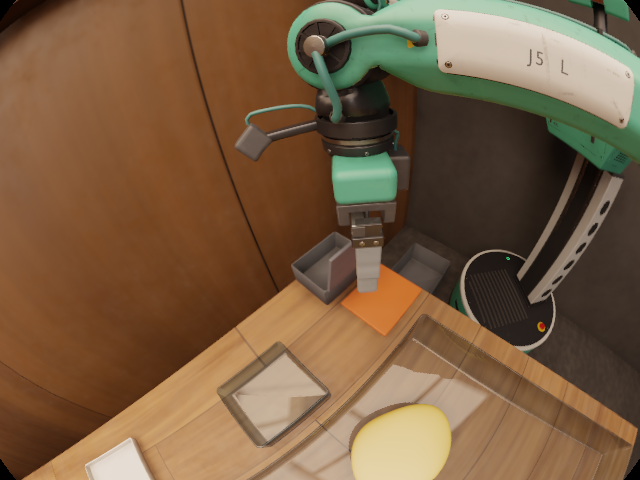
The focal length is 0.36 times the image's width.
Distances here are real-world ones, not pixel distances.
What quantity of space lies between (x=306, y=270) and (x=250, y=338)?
190 millimetres

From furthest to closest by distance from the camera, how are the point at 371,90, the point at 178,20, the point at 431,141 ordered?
the point at 431,141 > the point at 178,20 > the point at 371,90

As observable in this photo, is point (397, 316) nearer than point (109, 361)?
Yes

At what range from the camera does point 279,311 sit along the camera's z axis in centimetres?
44.7

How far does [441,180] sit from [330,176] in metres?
0.770

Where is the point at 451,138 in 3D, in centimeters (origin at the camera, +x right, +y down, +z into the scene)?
(68.6, -52.9, 100.5)

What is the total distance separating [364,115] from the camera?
0.477 feet

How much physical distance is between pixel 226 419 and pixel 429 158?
1415mm

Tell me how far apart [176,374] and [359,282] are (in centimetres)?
41.8

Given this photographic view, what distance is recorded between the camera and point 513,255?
0.959 meters

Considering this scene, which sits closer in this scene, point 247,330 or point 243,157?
point 247,330

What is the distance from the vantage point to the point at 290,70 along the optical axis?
1.701 feet

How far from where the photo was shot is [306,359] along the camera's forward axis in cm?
36.9

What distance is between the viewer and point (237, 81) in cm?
44.5

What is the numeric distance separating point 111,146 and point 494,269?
1.469m

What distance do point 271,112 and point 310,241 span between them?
0.518 m

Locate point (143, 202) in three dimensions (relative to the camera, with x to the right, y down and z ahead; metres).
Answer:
(-0.403, -0.086, 0.423)

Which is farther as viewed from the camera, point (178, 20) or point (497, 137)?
point (497, 137)

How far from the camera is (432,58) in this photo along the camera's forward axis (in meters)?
0.090

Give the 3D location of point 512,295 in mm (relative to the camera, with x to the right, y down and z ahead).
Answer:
(895, 258, 806)

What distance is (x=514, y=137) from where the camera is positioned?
2.415 ft

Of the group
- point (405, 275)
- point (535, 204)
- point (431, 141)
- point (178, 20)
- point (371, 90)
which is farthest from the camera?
point (405, 275)

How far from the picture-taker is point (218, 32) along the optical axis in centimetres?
34.1
